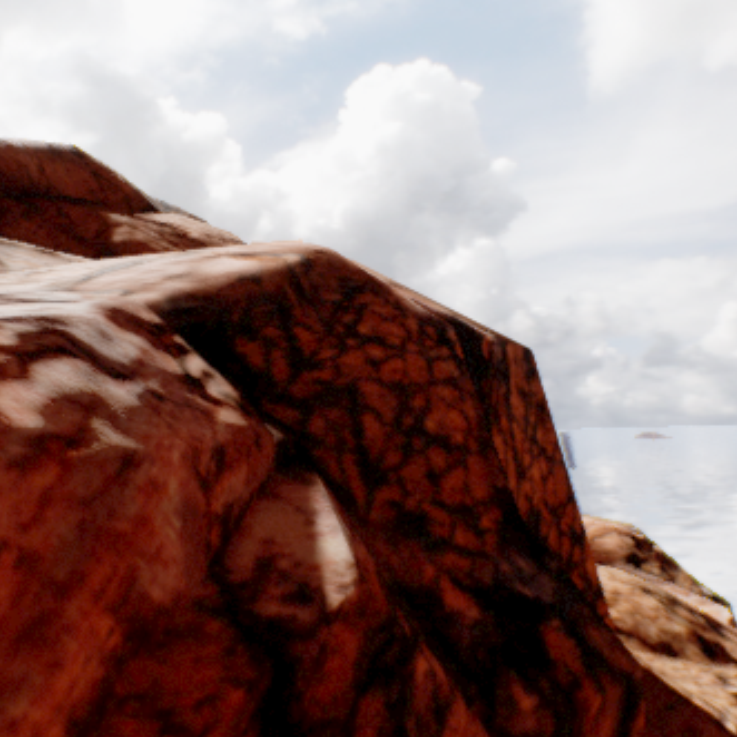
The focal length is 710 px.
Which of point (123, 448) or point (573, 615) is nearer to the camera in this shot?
point (123, 448)

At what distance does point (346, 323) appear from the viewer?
25.7 ft

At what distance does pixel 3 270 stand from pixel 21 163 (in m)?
12.5

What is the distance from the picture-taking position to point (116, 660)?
3.77 meters

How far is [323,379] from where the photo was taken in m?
7.07

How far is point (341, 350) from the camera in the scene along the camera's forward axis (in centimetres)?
747

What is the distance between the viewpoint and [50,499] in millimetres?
3368

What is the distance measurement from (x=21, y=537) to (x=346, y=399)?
4088mm

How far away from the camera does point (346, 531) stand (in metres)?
5.51

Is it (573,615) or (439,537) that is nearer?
(439,537)

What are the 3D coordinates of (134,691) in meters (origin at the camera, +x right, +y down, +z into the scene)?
(-1.27, 1.71, 3.85)

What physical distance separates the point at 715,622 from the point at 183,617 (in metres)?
16.9

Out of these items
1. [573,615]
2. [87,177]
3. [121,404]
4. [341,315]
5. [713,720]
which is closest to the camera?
[121,404]

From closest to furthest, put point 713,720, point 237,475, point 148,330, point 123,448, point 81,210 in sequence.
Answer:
1. point 123,448
2. point 237,475
3. point 148,330
4. point 713,720
5. point 81,210

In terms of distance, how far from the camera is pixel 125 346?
213 inches

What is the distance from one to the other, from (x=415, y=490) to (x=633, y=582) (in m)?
12.9

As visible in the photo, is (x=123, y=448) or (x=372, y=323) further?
(x=372, y=323)

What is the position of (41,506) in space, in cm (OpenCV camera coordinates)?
(-158, 66, 331)

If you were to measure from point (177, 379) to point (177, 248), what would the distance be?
16.8 metres

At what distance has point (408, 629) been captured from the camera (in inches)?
209

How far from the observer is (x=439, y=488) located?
276 inches

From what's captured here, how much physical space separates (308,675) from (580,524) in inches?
314

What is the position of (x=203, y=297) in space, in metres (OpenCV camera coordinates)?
(-1.74, -0.75, 7.23)
